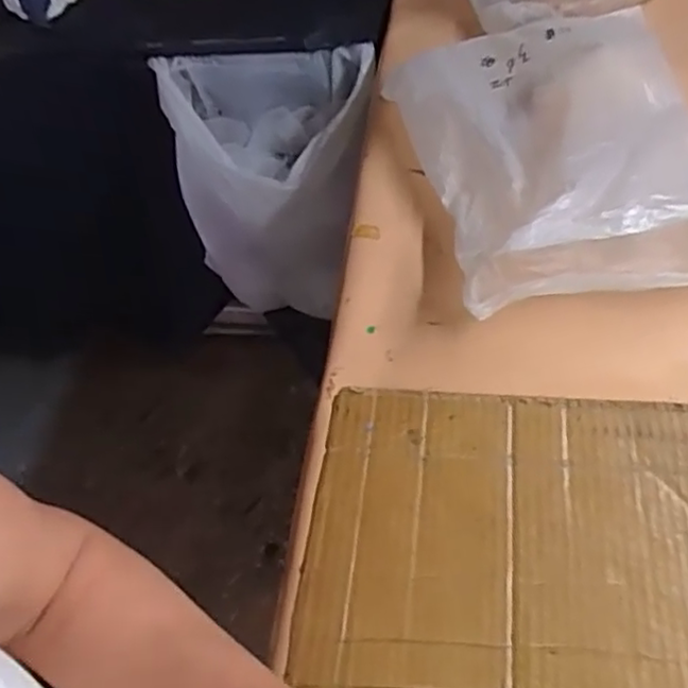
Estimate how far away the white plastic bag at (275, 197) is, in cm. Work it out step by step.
Edge pixels: (261, 53), (261, 312)
Physical span ~ 34.4 cm
Apparent span = 312 - 53 = 259 px
Focal length ~ 700 px
Depth = focal length * physical span / apparent span = 700 * 34.4 / 259 = 93.0 cm
